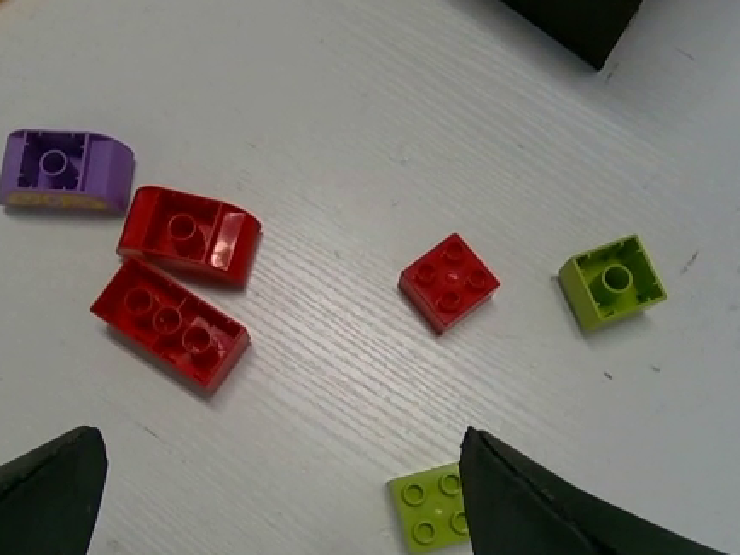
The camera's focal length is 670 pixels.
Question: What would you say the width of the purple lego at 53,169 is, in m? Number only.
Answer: 0.036

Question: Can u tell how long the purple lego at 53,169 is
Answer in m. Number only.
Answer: 0.060

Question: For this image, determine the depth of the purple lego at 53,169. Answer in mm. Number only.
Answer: 322

